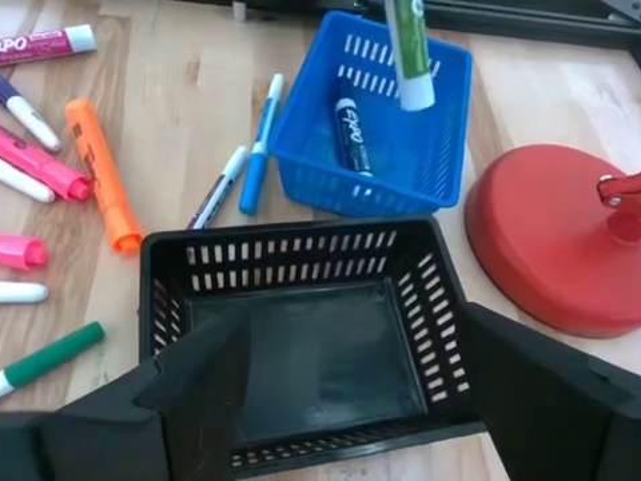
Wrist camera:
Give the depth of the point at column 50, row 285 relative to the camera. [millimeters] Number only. 241
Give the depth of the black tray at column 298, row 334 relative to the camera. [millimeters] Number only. 248
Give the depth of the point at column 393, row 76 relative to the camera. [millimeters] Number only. 345
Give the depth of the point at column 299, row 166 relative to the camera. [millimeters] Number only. 247
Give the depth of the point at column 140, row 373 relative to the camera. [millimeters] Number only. 68
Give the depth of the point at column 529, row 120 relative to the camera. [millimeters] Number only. 382
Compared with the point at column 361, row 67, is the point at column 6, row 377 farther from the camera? No
